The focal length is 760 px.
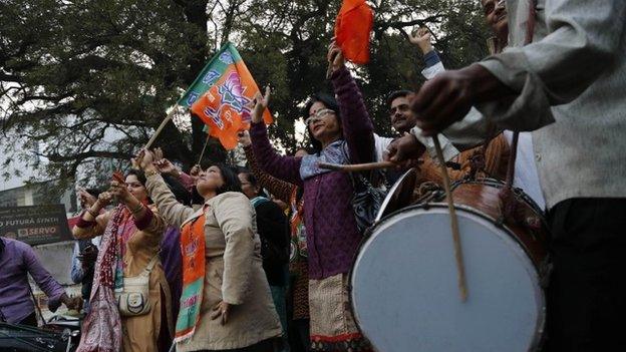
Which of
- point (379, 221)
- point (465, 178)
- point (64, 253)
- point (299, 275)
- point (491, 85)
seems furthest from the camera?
point (64, 253)

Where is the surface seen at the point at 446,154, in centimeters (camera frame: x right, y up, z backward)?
(39, 6, -222)

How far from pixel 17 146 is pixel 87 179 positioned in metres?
3.14

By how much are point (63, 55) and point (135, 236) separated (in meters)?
8.93

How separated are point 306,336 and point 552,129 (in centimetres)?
393

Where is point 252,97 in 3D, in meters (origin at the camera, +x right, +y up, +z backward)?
(-0.49, 0.64, -6.16)

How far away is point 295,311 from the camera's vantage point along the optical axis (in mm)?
5500

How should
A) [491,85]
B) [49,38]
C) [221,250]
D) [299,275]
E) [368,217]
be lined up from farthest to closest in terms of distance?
[49,38]
[299,275]
[221,250]
[368,217]
[491,85]

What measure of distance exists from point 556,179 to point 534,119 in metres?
0.33

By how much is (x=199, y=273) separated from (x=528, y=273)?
307cm

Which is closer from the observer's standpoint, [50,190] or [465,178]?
[465,178]

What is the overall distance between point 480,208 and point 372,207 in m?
1.72

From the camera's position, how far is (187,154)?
1441 centimetres

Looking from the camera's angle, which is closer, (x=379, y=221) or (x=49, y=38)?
(x=379, y=221)

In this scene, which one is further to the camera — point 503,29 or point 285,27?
point 285,27

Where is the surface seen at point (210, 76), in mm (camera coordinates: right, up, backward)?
(-872, 842, -6430)

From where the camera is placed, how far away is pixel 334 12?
14539mm

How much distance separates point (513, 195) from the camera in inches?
79.0

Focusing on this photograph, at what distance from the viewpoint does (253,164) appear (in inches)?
203

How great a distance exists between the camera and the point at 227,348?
435 centimetres

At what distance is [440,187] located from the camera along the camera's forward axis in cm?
229

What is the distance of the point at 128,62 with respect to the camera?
42.4ft

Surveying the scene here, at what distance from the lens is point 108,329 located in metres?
5.12
